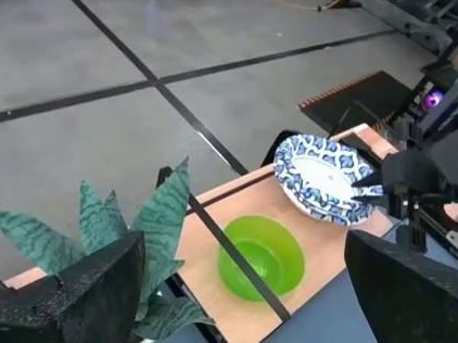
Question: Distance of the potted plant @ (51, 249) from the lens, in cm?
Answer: 29.6 cm

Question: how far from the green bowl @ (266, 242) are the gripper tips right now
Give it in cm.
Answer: 44.4 cm

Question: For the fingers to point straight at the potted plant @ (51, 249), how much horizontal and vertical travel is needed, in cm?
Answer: Left by 14.9 cm / down by 9.5 cm

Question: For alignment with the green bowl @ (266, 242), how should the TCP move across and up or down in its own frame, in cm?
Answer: Right by 6.8 cm / down by 21.1 cm

